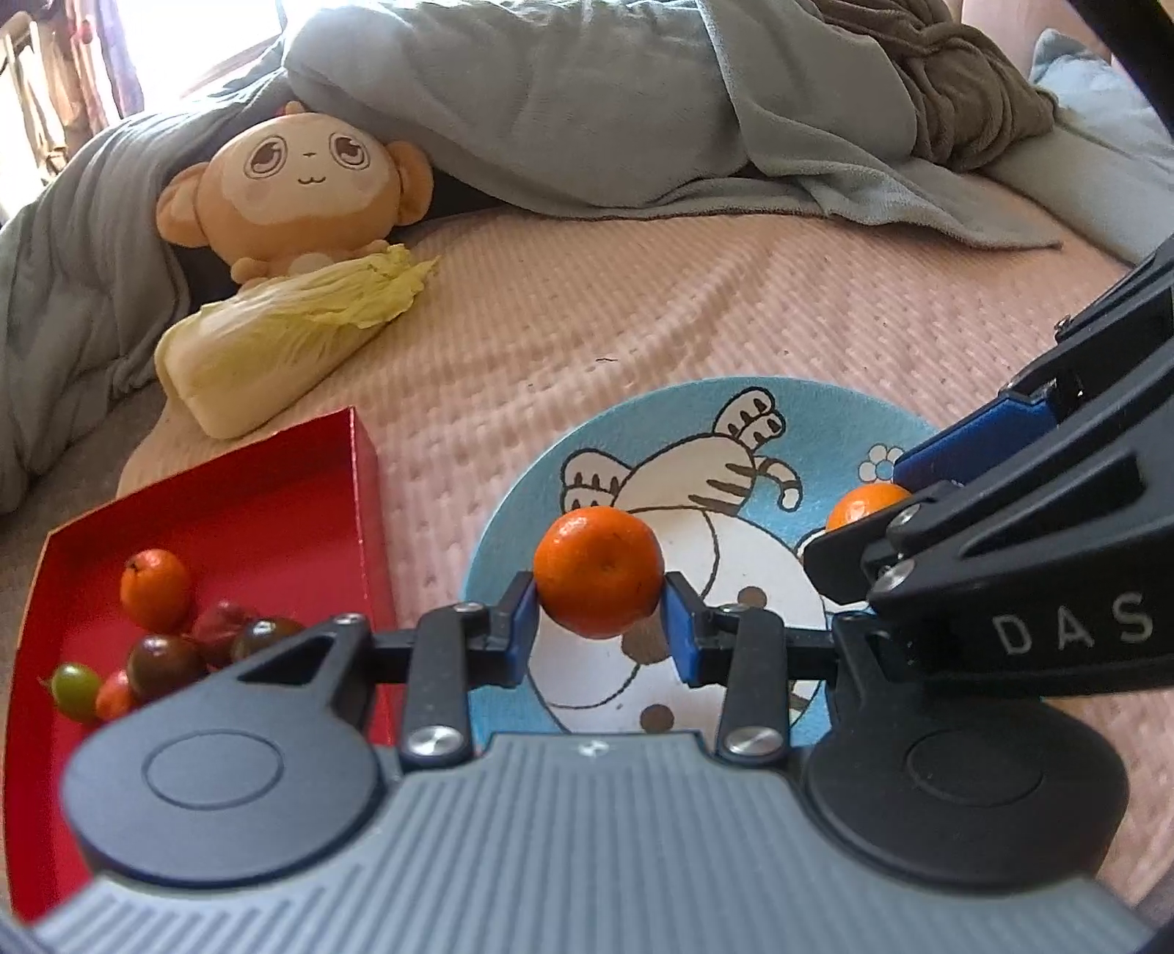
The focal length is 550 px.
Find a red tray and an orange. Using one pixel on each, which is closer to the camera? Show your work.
Red tray: at (275, 525), depth ≈ 23.7 cm
Orange: at (596, 561), depth ≈ 14.7 cm
Compare the depths: 14.7 < 23.7
Answer: orange
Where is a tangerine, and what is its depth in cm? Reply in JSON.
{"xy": [850, 505], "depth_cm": 13.9}
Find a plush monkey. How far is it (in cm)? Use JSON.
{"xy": [303, 194], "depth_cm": 32.8}
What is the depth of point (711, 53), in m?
0.38
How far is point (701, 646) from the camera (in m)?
0.11
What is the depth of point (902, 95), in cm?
37.1
